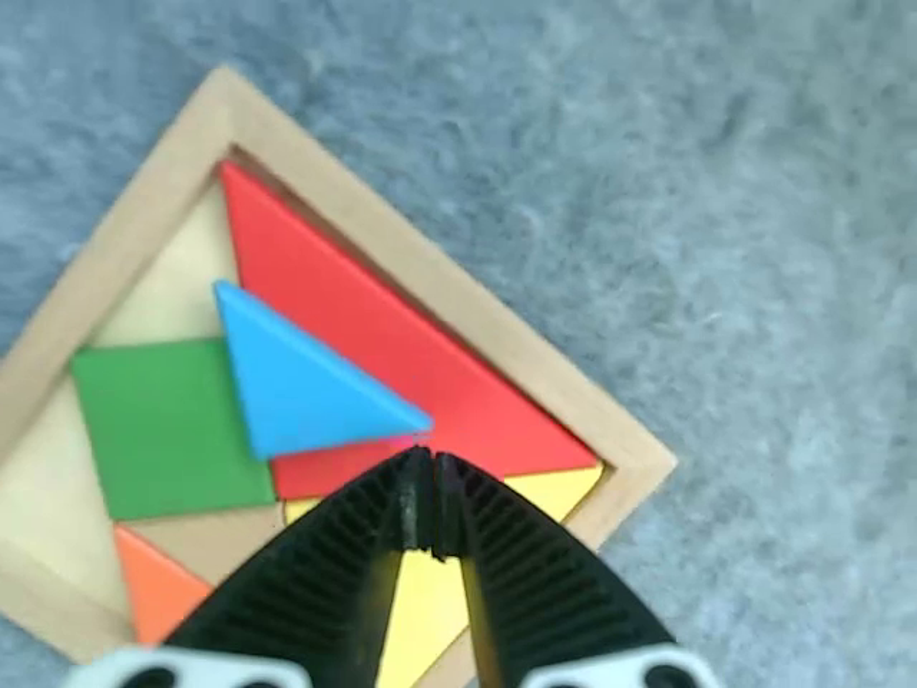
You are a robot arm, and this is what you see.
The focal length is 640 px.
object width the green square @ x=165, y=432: 3 cm
